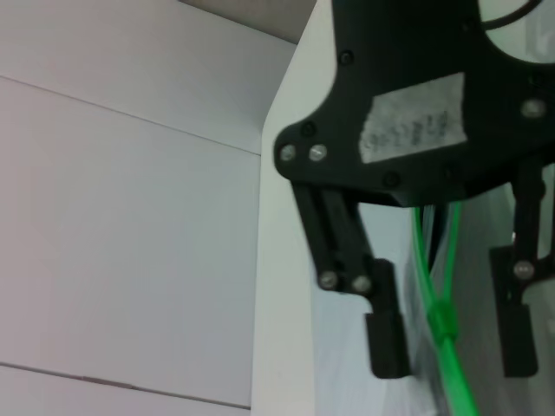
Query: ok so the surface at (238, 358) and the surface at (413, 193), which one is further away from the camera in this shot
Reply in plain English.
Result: The surface at (238, 358), I'd say.
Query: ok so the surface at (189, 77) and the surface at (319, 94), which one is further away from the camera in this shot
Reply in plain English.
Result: The surface at (189, 77), I'd say.
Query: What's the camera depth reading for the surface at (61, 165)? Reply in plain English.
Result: Maybe 0.665 metres.
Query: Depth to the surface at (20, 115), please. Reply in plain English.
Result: 0.700 metres.
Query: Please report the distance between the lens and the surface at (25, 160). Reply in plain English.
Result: About 0.650 metres.
